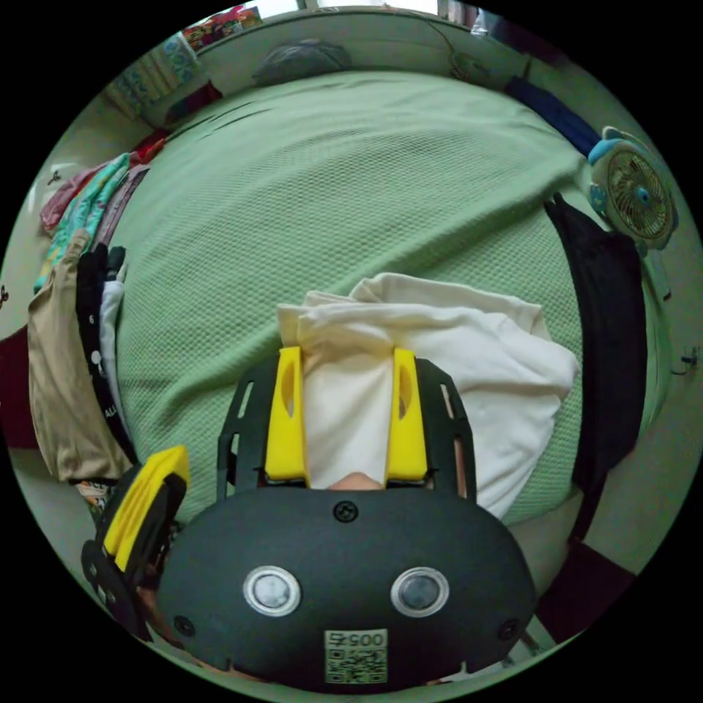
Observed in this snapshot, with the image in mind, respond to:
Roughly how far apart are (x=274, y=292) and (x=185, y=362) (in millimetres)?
139

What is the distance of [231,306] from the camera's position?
0.191 meters

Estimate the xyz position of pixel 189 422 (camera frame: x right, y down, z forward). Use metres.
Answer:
(-0.201, 0.080, 0.195)

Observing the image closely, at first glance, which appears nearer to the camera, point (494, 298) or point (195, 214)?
point (494, 298)

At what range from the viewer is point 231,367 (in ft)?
0.608

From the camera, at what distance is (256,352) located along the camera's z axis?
0.183 meters

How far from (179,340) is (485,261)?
1.203ft

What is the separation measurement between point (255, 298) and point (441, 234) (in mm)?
196

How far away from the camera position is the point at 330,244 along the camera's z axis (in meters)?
0.192

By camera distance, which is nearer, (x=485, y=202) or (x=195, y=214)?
(x=485, y=202)

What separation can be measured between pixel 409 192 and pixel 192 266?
11.39 inches

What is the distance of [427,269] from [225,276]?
218 mm

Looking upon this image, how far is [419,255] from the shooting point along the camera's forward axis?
7.15 inches

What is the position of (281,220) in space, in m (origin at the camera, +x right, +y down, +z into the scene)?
(-0.086, -0.160, 0.204)

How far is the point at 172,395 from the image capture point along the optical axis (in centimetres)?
19.2

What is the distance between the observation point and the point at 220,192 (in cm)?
21.9

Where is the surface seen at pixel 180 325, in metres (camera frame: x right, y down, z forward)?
(-0.213, -0.038, 0.196)

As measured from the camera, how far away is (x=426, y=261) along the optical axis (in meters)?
0.185

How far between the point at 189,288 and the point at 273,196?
0.159 meters

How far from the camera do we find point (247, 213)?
0.208 m

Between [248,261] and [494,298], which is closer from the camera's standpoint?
[494,298]
